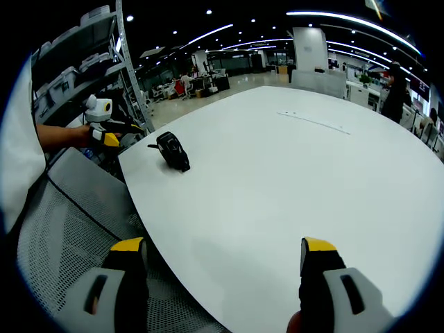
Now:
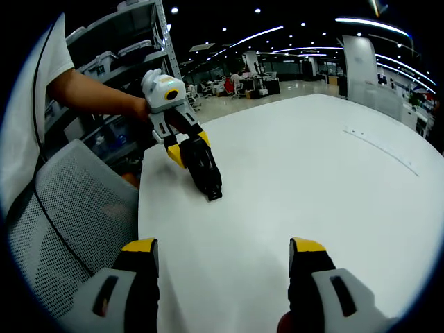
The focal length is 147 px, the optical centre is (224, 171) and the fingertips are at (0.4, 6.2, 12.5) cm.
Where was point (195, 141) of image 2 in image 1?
[168, 137]
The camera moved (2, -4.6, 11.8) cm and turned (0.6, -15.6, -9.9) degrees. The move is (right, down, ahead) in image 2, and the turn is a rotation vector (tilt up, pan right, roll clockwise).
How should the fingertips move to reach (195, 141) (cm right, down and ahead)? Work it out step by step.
In image 1: (168, 137)
Lens distortion: too large to triangulate
Depth by eye ≈ 23.5 cm
Right of the camera ≈ -4.9 cm
Down from the camera ≈ -4.9 cm
From the fingertips = (right, down, depth) - fingertips = (-4.9, -4.9, 23.5) - (0.4, 6.2, 12.5) = (-5.3, -11.1, 11.0) cm
Between the fingers? no
